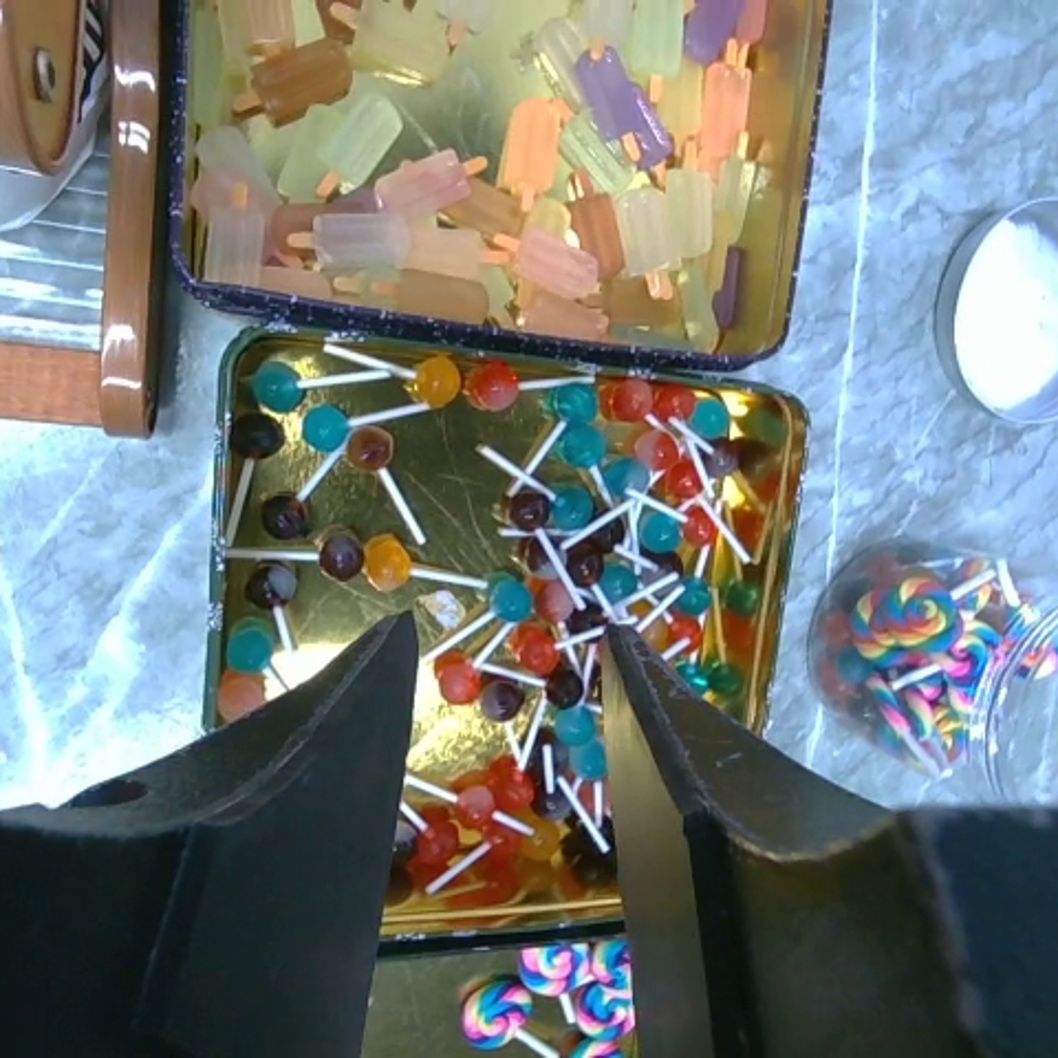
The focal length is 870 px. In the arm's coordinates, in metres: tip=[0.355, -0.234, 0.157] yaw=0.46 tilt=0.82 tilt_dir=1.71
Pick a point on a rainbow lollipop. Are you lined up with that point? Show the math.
Rainbow lollipop: pixel (497, 1008)
Going straight down, the gripper lands at: (389, 544)
Gap right in the image ≈ 0.039 m
Gap up in the image ≈ -0.172 m
Image right, in the arm's axes = (cos(yaw), sin(yaw)) = (cos(0.46), sin(0.46)) = (0.896, 0.444)
Image up, in the arm's axes = (-sin(yaw), cos(yaw)) = (-0.444, 0.896)
Move = gap right × image right + gap up × image up = 0.039 × (0.896, 0.444) + (-0.172) × (-0.444, 0.896) = (0.111, -0.137) m
New position = tip + move = (0.355, -0.234) + (0.111, -0.137) = (0.466, -0.371) m
Length of the move = √(0.111² + (-0.137)²) = 0.176 m
Lined up (within 0.02 m)? 0.176 ≥ 0.02, so no
